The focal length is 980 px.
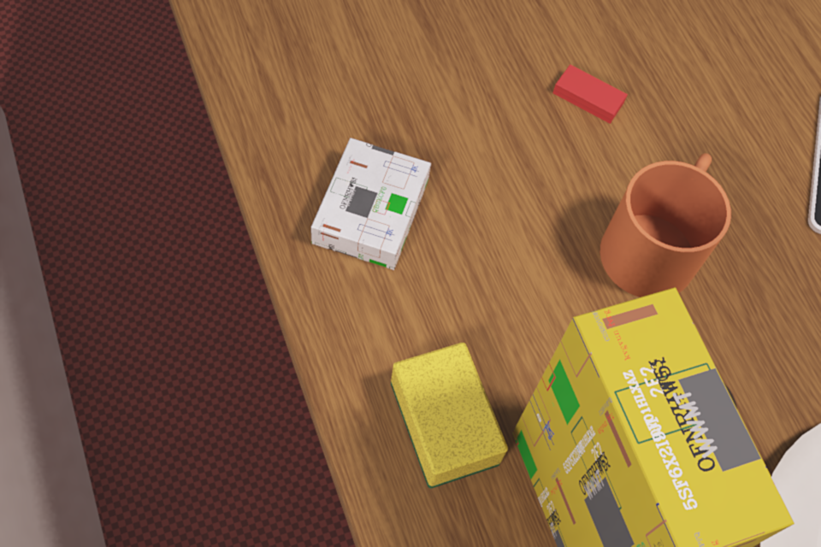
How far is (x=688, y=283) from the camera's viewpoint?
773 mm

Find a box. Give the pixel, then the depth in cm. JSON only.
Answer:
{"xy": [370, 203], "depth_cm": 76.3}

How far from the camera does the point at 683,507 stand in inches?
19.21

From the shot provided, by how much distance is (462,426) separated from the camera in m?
0.673

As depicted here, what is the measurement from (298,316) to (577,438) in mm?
256

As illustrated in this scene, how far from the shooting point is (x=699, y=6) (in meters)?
0.920

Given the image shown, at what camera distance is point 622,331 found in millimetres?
530

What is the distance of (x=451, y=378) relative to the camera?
2.259 feet

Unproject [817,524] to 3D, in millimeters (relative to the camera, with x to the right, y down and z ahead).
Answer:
(289, 178, 694)

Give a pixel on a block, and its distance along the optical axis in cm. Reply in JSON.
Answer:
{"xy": [589, 93], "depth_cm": 84.5}

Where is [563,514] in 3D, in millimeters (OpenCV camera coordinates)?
(101, 160, 645)

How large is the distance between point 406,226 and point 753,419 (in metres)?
0.299

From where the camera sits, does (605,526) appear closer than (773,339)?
Yes

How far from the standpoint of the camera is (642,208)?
0.793 m

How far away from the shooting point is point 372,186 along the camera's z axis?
770 mm

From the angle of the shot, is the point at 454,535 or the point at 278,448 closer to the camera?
the point at 454,535

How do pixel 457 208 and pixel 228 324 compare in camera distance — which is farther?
pixel 228 324

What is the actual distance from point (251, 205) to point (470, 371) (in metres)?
0.231

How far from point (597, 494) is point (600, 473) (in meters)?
0.021
